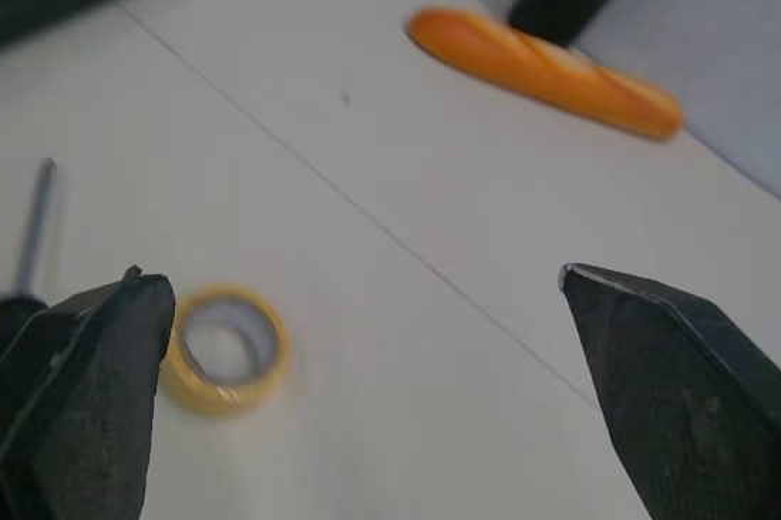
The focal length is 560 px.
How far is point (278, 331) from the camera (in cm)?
21.2
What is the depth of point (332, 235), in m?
0.284
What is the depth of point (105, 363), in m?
0.069
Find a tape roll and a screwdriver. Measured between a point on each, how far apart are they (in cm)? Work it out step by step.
Tape roll: pixel (231, 307), depth ~ 21.6 cm
Screwdriver: pixel (14, 307), depth ~ 18.8 cm
Gap across the image ~ 6.9 cm
Depth gap = 21.6 - 18.8 = 2.8 cm
Straight-line distance = sqrt(gap across the image**2 + depth gap**2) = sqrt(6.9**2 + 2.8**2) = 7.4 cm
